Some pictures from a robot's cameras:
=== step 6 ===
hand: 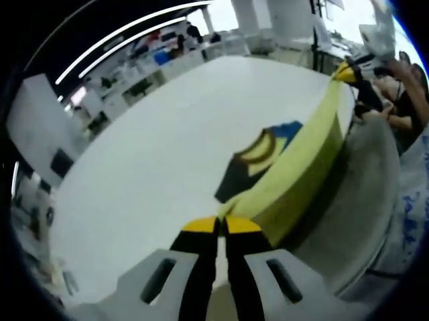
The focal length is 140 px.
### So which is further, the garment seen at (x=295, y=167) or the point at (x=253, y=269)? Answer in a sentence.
I'd go with the garment seen at (x=295, y=167).

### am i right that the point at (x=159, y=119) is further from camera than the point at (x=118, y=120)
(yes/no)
No.

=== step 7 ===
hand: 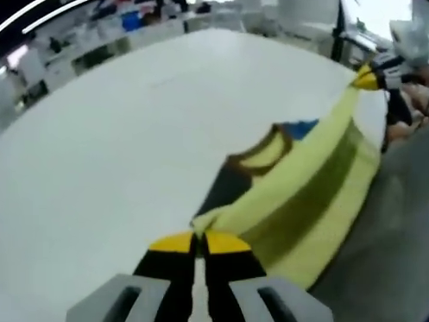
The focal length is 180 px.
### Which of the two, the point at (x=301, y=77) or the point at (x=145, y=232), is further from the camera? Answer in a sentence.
The point at (x=301, y=77), it's more distant.

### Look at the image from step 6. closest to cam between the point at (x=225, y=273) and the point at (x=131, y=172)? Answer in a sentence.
The nearer one is the point at (x=225, y=273).

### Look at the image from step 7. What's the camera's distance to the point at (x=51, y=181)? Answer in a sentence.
I'd say 10.9 in.

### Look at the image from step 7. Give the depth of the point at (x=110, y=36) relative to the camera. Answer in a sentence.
The depth is 63.7 in.

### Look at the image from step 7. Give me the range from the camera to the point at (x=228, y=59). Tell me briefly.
23.6 in or so.

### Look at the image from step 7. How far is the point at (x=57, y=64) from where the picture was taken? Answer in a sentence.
It's roughly 51.8 in from the lens.

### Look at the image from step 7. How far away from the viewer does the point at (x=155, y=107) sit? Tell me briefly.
16.3 in from the camera.

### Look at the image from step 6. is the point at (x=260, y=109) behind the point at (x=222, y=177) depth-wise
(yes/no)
Yes.

